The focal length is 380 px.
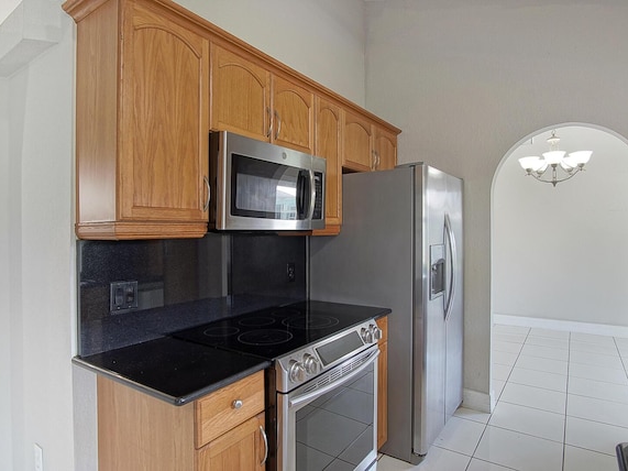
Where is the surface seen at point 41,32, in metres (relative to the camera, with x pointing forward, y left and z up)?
(1.57, 1.11, 0.83)

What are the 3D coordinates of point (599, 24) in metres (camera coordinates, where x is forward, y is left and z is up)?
(2.66, -1.98, 1.45)

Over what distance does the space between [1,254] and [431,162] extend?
2.97 metres

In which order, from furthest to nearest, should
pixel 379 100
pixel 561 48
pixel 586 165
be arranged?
1. pixel 586 165
2. pixel 379 100
3. pixel 561 48

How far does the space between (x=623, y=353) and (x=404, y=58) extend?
3952 millimetres

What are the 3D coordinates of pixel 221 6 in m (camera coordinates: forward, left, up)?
(2.27, 0.55, 1.36)

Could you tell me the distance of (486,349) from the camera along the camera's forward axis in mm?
3006

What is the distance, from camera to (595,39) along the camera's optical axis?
2671 millimetres

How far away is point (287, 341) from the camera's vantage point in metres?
1.76

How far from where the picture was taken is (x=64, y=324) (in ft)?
5.14

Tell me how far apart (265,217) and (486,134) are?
2097mm

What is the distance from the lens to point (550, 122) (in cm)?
281

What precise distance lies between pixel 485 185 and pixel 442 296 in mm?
1026

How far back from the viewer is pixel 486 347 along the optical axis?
3006 mm

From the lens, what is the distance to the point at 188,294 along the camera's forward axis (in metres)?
1.95

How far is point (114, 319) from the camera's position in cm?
164

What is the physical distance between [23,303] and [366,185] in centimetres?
198

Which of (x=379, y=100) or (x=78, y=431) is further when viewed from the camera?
(x=379, y=100)

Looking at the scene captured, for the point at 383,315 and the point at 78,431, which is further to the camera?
the point at 383,315

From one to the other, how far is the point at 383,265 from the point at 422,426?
100 centimetres

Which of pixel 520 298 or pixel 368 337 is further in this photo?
pixel 520 298

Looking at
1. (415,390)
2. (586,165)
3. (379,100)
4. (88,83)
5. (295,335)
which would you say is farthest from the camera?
(586,165)

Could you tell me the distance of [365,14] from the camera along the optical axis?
11.9 feet
